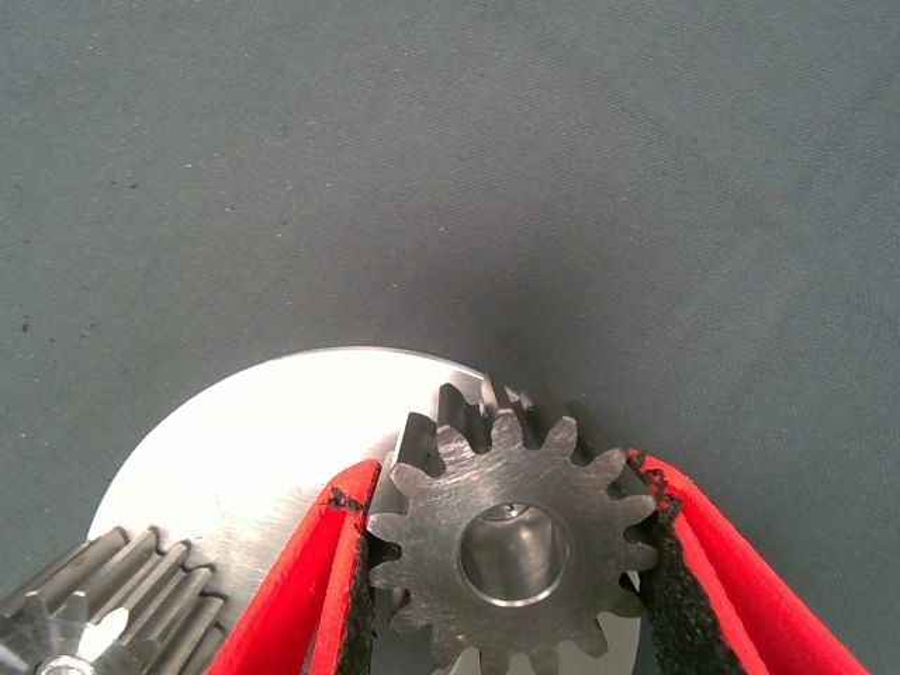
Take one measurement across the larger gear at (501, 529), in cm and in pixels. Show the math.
True size ~ 3.5 cm
Opposite edges: (402, 500), (640, 570)
Size in pixels = sqrt((640 - 402)**2 + (570 - 500)**2) = 248 px
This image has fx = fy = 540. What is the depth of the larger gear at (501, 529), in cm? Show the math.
Depth = focal length * true size / size in pixels = 540 * 3.5 / 248 = 7.6 cm
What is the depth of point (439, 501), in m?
0.074
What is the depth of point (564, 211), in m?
0.125
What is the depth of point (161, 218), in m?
0.120
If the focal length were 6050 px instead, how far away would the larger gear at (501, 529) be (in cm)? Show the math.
Depth = focal length * true size / size in pixels = 6050 * 3.5 / 248 = 85.4 cm
